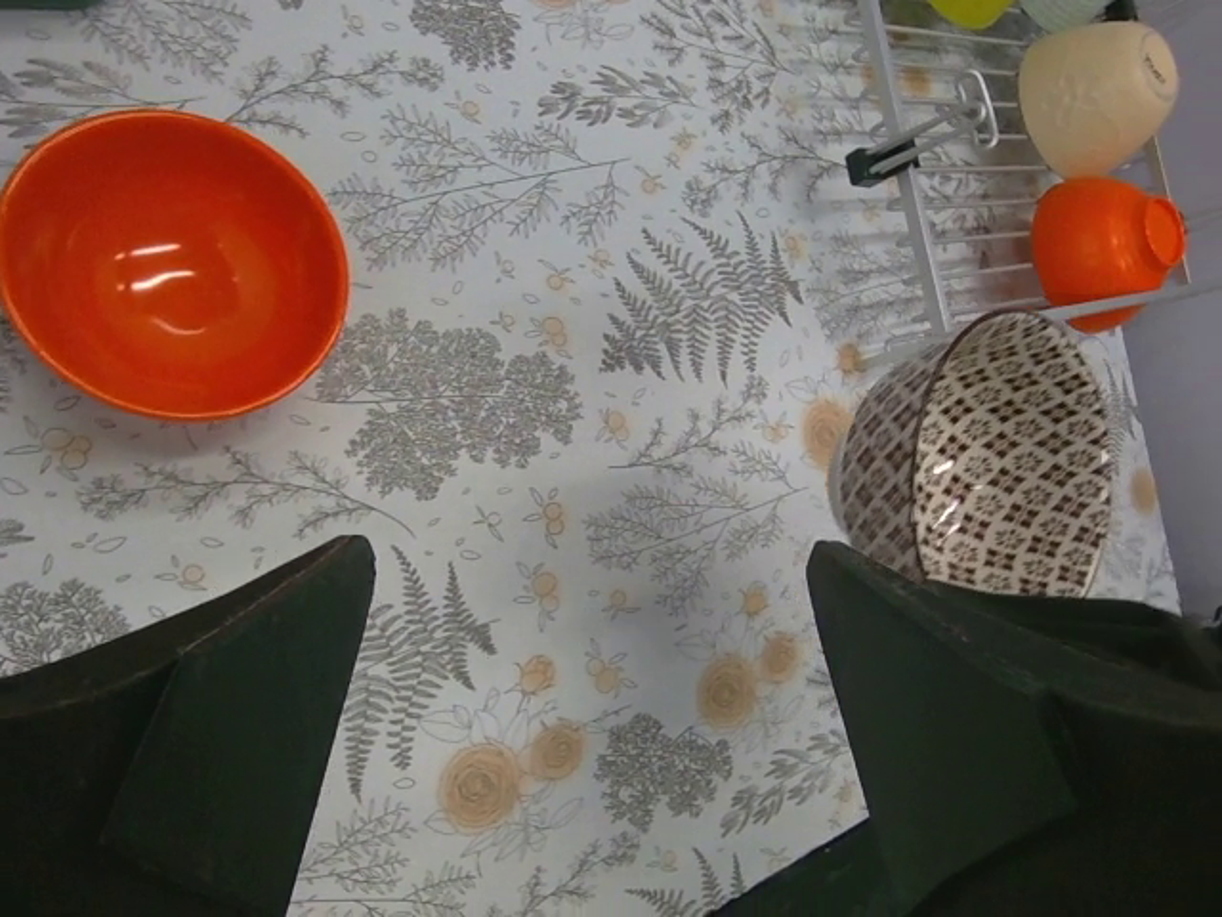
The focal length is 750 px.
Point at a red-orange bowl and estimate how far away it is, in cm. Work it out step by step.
Position in the image: (176, 266)
Edge pixels: (174, 113), (174, 419)
Size in the image = 419 - 113 = 306 px
Real size ≈ 10.9 cm
Distance = focal length · real size / size in the image = 750 · 10.9 / 306 = 26.7 cm
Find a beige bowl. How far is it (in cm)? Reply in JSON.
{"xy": [1100, 81], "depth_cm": 49.2}
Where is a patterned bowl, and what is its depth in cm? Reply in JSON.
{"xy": [974, 476], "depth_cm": 29.5}
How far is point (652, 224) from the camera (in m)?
0.424
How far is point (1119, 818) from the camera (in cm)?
6.2
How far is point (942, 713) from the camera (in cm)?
9.3
